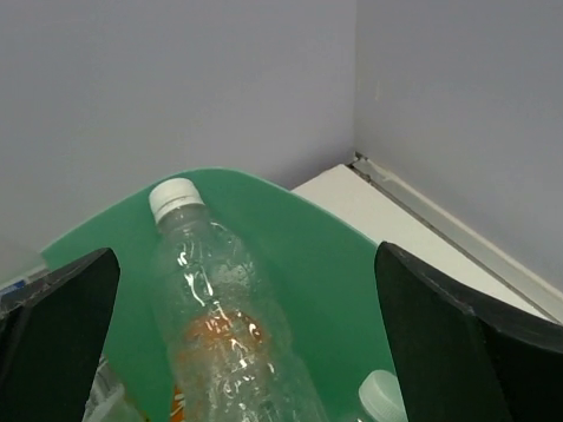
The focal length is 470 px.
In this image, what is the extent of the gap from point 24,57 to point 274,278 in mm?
296

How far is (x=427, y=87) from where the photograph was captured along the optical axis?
541mm

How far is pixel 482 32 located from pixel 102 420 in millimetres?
452

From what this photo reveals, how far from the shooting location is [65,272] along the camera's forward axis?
0.117 m

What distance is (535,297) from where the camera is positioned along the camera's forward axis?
511 millimetres

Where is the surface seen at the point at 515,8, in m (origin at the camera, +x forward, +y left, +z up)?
(0.409, -0.205, 0.178)

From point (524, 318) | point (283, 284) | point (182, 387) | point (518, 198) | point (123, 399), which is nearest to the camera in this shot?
point (524, 318)

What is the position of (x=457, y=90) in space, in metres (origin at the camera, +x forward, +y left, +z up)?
(0.506, -0.190, 0.131)

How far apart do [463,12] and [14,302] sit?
477mm

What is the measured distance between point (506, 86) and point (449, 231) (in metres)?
0.197

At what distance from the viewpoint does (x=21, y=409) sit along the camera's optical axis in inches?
3.53

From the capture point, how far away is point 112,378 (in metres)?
0.200

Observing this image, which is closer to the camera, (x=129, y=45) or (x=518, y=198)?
(x=129, y=45)

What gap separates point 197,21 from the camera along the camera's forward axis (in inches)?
18.36

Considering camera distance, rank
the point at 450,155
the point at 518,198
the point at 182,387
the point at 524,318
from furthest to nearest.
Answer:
1. the point at 450,155
2. the point at 518,198
3. the point at 182,387
4. the point at 524,318

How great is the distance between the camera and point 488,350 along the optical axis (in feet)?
0.255

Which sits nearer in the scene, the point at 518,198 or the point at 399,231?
the point at 518,198

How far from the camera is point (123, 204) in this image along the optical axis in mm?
273

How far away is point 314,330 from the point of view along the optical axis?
31.3 cm

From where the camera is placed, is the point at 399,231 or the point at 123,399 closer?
the point at 123,399

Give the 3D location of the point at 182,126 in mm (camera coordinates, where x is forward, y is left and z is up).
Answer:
(524, 113, 96)

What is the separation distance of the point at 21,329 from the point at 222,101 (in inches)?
18.61

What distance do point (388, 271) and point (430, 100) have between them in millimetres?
458
